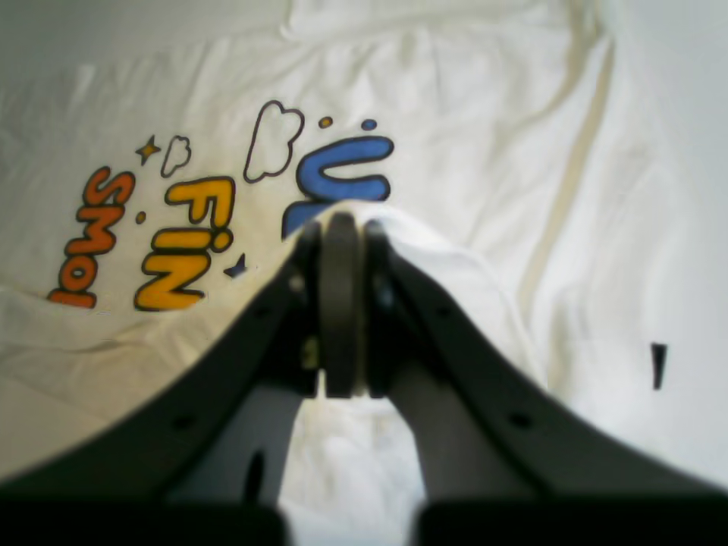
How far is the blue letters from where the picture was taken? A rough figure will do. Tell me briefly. 22 cm, roughly.
